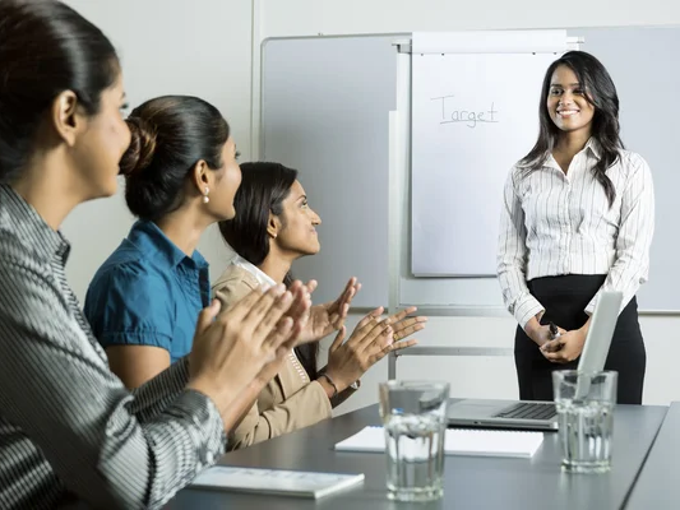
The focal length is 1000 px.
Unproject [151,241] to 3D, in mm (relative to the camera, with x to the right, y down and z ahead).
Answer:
(-371, -26, 1952)

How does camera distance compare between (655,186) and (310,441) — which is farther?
(655,186)

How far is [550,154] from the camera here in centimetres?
311

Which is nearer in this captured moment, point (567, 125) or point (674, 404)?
point (674, 404)

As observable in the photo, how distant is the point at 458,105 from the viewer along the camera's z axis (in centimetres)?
380

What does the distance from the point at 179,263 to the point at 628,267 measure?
1492mm

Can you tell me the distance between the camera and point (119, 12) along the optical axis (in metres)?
4.40

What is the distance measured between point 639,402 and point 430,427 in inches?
77.3

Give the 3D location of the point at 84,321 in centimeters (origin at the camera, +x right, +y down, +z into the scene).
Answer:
(-31, 8, 120)

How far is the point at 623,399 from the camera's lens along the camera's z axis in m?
2.90

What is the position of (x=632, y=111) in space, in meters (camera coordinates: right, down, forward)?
(1.14, -0.56, 3.90)

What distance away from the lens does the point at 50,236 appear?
1183mm

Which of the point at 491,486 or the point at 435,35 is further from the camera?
the point at 435,35

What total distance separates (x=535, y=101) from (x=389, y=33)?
0.71m

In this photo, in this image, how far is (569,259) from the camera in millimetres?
2970

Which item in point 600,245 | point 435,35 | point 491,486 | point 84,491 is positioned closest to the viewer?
point 84,491

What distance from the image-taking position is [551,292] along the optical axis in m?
3.00

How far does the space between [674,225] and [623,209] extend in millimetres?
933

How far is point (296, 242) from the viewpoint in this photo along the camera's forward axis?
105 inches

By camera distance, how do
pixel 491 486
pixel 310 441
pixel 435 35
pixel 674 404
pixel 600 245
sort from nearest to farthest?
pixel 491 486 → pixel 310 441 → pixel 674 404 → pixel 600 245 → pixel 435 35

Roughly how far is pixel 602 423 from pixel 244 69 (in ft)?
10.5

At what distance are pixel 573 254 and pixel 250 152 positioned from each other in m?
1.71

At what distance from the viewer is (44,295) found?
41.8 inches
